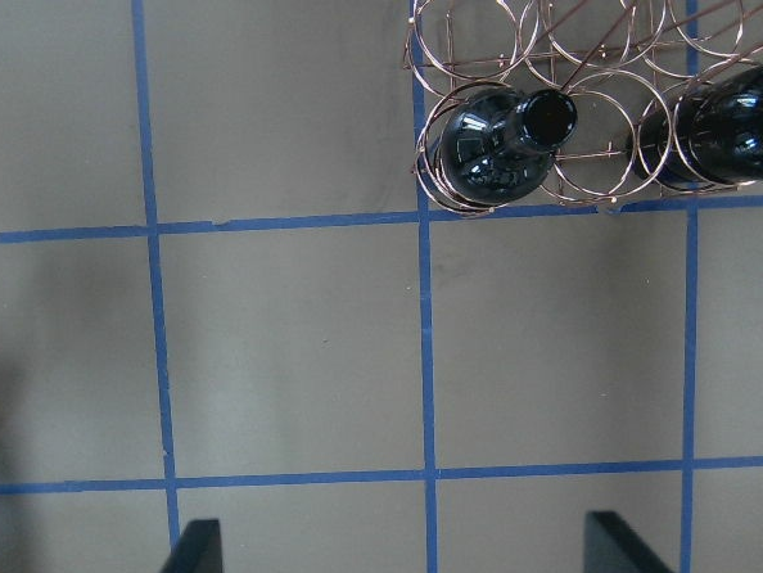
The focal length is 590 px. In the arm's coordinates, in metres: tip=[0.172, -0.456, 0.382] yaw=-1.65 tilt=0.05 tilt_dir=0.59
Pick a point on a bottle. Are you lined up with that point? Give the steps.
Bottle: pixel (482, 166)
Going straight down, the gripper lands at: (383, 349)
Gap right in the picture ≈ 0.060 m
Gap up in the picture ≈ 0.132 m
Picture right, in the arm's axes = (cos(yaw), sin(yaw)) = (cos(-1.65), sin(-1.65)) = (-0.079, -0.997)
Picture up, in the arm's axes = (-sin(yaw), cos(yaw)) = (0.997, -0.079)
Move = gap right × picture right + gap up × picture up = 0.060 × (-0.079, -0.997) + 0.132 × (0.997, -0.079) = (0.127, -0.070) m
New position = tip + move = (0.172, -0.456) + (0.127, -0.070) = (0.299, -0.526) m
Distance to move = √(0.127² + (-0.070)²) = 0.145 m
Lined up (within 0.02 m)? 0.145 ≥ 0.02, so no
